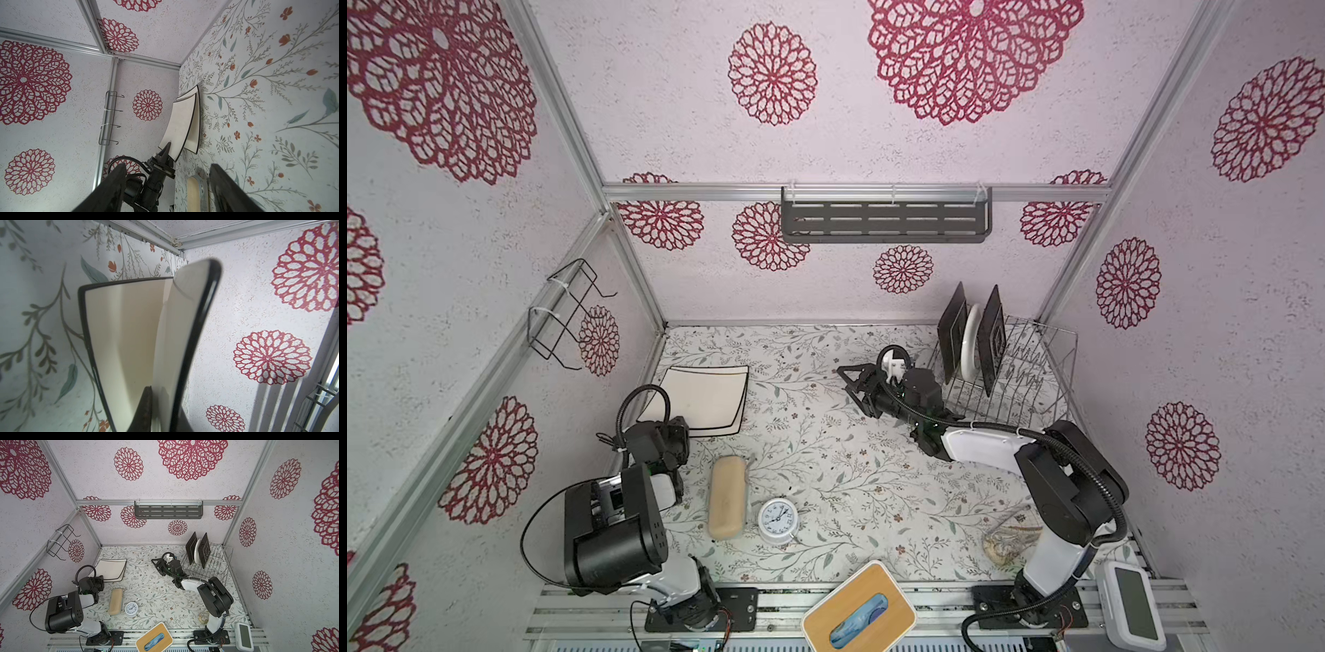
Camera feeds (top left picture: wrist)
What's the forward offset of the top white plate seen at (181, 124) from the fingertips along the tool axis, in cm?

30.2

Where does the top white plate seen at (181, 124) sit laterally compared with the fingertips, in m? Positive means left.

-0.054

